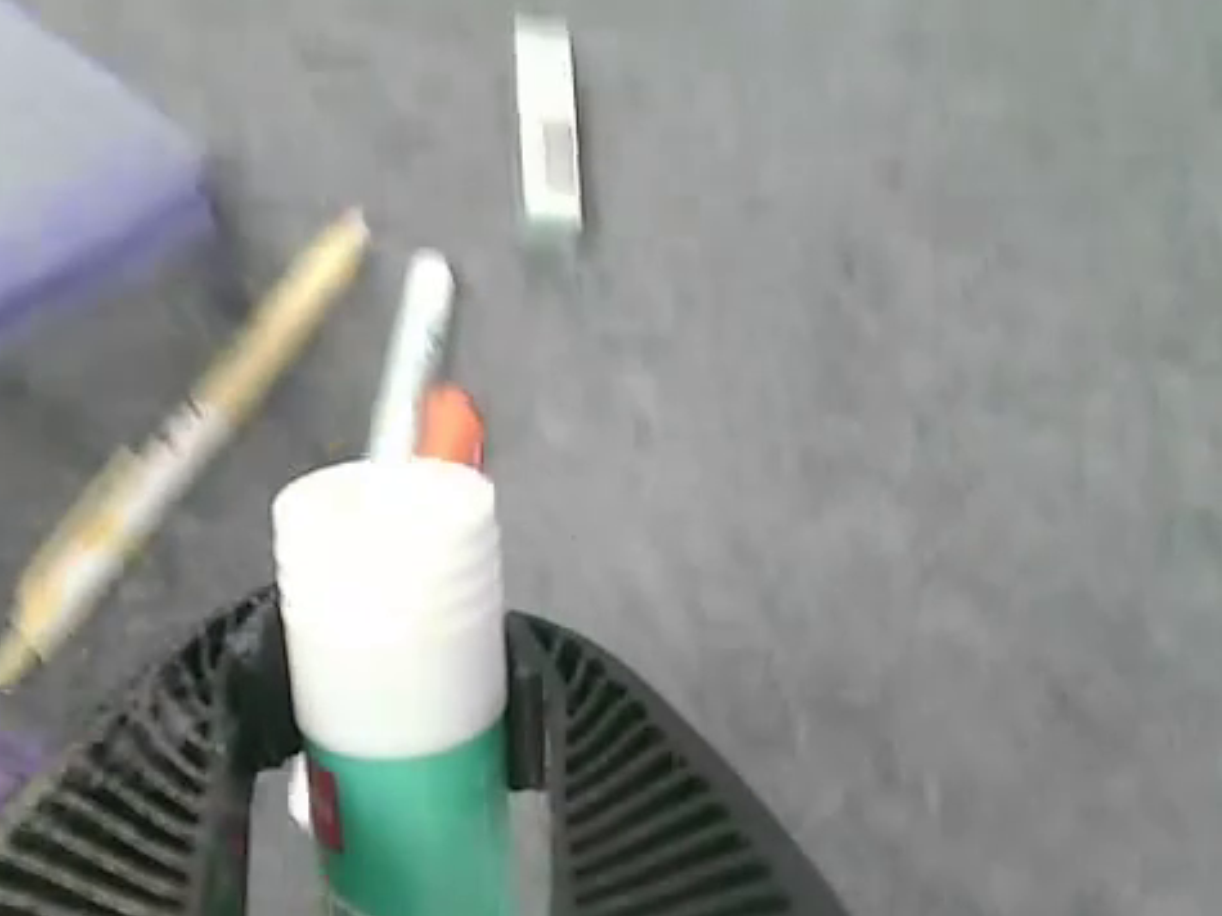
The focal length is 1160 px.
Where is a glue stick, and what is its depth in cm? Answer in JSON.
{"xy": [387, 546], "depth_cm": 10.8}
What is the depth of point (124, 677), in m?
0.269
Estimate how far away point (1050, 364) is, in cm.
34.1
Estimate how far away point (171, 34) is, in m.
0.344
